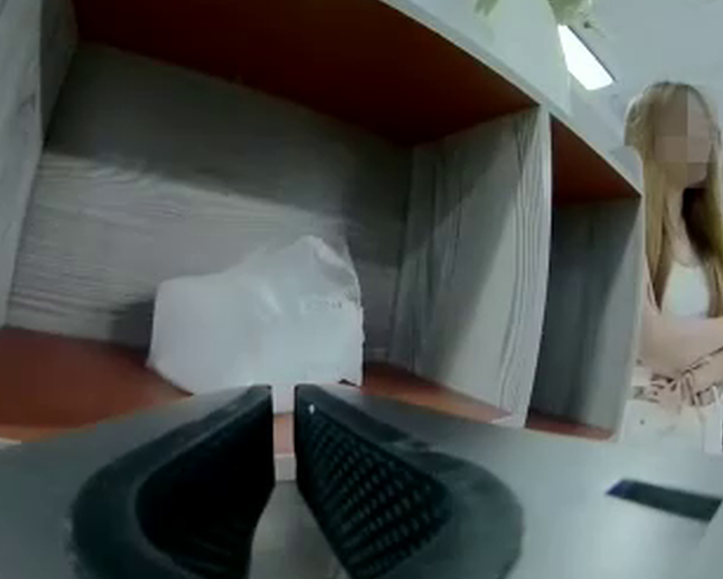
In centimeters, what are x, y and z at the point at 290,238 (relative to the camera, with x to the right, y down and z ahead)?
(-5.3, -3.8, 26.4)

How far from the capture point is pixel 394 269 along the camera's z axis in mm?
326

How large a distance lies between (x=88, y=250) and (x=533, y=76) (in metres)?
0.409

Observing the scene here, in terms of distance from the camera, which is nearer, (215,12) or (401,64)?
(215,12)

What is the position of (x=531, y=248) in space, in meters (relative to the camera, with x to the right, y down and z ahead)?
(0.110, -0.024, 0.227)

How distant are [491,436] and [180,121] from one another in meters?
0.246

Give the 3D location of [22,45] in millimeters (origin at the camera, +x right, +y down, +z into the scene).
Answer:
(-145, -102, 86)

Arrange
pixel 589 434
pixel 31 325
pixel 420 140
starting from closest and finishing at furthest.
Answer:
pixel 31 325
pixel 420 140
pixel 589 434

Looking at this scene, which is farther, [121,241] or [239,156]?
[239,156]

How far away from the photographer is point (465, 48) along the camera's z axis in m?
0.170

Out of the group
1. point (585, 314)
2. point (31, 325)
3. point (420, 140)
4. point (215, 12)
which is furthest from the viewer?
point (585, 314)

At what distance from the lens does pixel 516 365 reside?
0.228m

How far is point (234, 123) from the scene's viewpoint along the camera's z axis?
8.92 inches

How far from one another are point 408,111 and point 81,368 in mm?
272

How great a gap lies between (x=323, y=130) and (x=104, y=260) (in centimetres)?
19.5

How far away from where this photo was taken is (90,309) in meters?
0.188

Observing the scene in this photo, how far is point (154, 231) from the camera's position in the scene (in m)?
0.206

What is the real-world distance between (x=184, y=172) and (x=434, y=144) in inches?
8.41

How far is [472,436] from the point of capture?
81mm

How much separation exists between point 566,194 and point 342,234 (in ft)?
0.949

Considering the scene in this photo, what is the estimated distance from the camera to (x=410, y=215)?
322 millimetres

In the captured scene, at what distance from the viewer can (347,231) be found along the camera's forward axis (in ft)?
0.963
